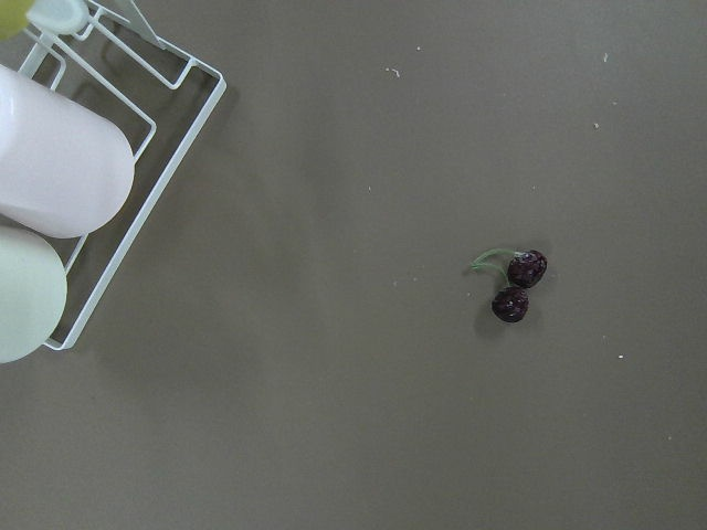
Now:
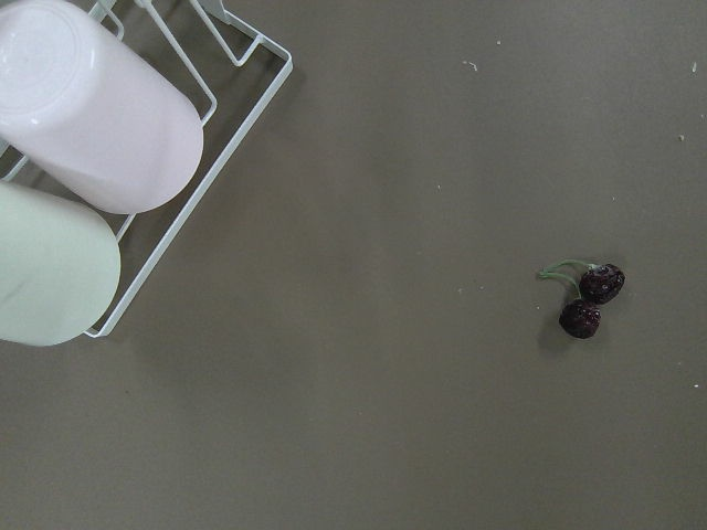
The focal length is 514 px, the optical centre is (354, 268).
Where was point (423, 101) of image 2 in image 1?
[351, 108]
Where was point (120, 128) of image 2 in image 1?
[47, 165]
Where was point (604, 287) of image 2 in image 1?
[530, 272]
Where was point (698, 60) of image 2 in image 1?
[609, 50]
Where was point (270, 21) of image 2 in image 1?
[203, 43]
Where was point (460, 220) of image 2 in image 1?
[391, 217]
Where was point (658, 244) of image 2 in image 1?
[579, 227]
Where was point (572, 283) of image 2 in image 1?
[501, 271]
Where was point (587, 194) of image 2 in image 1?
[509, 185]
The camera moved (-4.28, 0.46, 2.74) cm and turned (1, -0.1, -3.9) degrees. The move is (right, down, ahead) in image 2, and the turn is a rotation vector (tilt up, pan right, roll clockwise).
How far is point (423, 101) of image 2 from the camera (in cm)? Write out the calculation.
Match in image 1: (351, 108)
Lens distortion: small
With the camera's turn undone = (351, 108) rotated by (-1, 0.1, 3.9) degrees = (362, 118)
Disparity in x = 362 - 423 = -61 px
Pixels from centre = 362 - 354 = 8 px
Depth = (focal length × move right - pixels from centre × move ahead) / disparity = (514 × (-4.28) - 8 × 2.74) / (-61) = (-2199.92 - 21.92) / (-61) = -2221.84 / (-61) = 36.4 cm
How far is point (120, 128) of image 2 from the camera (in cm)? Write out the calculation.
Match in image 1: (47, 165)
Lens distortion: small
With the camera's turn undone = (47, 165) rotated by (-1, 0.1, 3.9) degrees = (57, 154)
Disparity in x = 57 - 120 = -63 px
Pixels from centre = 57 - 354 = -297 px
Depth = (focal length × move right - pixels from centre × move ahead) / disparity = (514 × (-4.28) - (-297) × 2.74) / (-63) = (-2199.92 - (-813.78)) / (-63) = -1386.14 / (-63) = 22.0 cm
